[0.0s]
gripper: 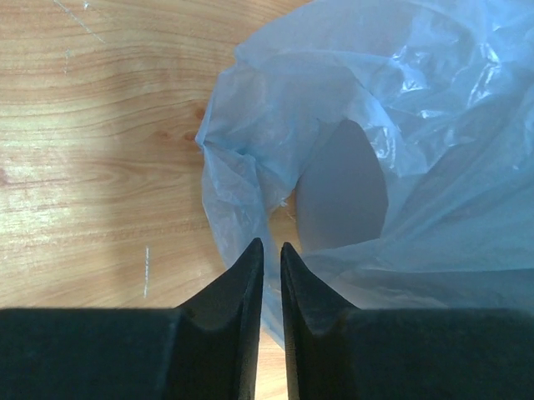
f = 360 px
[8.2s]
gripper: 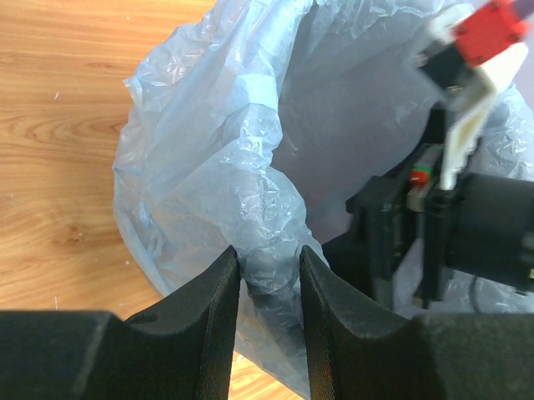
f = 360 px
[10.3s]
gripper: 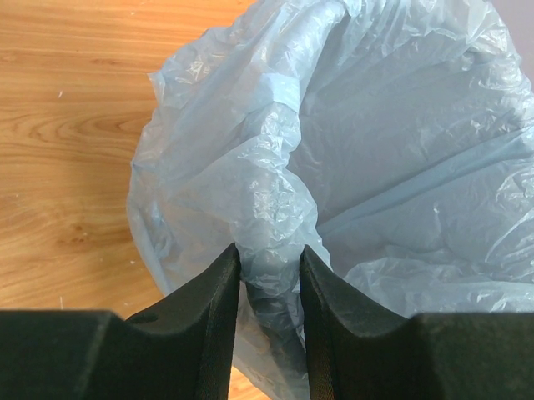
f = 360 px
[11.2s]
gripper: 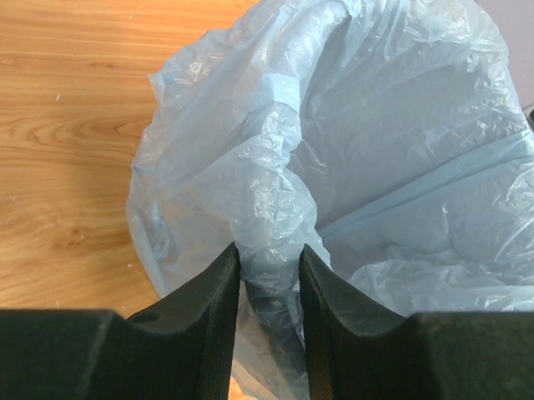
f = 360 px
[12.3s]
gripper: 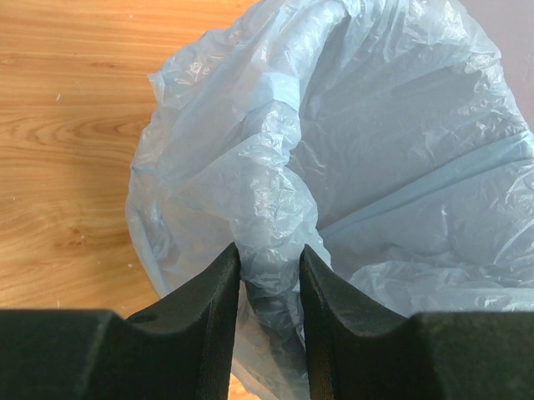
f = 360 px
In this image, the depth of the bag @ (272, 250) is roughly one hundred twenty-four millimetres.
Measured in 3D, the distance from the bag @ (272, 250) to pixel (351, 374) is seventy-one millimetres.
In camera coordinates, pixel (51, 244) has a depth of three hundred twenty millimetres.
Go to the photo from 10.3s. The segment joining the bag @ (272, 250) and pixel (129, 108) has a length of three hundred twelve millimetres.
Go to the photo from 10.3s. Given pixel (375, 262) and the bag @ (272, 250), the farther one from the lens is pixel (375, 262).
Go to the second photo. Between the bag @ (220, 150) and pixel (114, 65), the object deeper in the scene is pixel (114, 65).
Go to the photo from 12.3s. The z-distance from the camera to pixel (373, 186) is three hundred fifteen millimetres.
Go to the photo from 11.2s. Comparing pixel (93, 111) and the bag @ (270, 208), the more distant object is pixel (93, 111).
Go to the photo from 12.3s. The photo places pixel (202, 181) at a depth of one hundred forty millimetres.
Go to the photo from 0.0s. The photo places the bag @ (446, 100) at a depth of one hundred ninety-six millimetres.
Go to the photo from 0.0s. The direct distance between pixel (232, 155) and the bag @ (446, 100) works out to one hundred twenty-four millimetres.
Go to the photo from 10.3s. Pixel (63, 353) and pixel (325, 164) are two hundred ninety millimetres apart.
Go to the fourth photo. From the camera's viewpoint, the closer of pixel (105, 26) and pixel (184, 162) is pixel (184, 162).
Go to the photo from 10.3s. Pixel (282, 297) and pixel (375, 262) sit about two hundred thirteen millimetres from each other.
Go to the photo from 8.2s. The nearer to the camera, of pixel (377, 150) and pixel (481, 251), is pixel (481, 251).
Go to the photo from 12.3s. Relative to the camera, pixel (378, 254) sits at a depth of three hundred twenty-nine millimetres.
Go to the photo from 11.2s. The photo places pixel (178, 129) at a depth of one hundred sixty-three millimetres.
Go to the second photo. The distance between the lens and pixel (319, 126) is two hundred sixty-five millimetres.
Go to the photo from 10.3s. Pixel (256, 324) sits one hundred thirty-seven millimetres from the camera.
